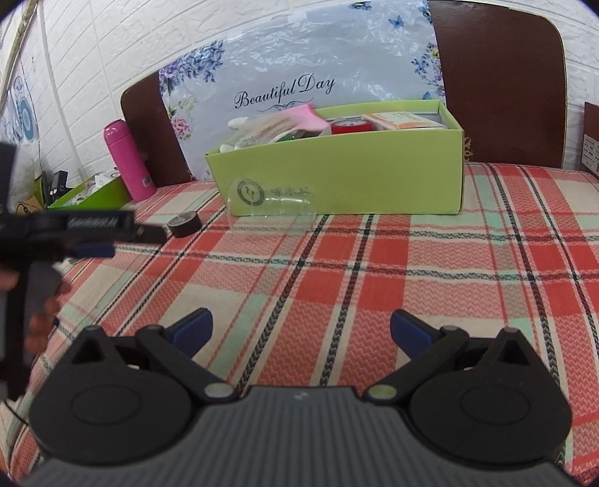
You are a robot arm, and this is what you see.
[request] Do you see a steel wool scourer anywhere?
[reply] no
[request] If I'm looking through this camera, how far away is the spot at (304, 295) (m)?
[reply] 0.219 m
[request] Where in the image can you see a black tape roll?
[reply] (184, 224)
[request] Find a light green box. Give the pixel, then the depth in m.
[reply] (348, 184), 0.271 m
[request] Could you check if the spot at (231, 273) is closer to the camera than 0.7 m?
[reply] yes
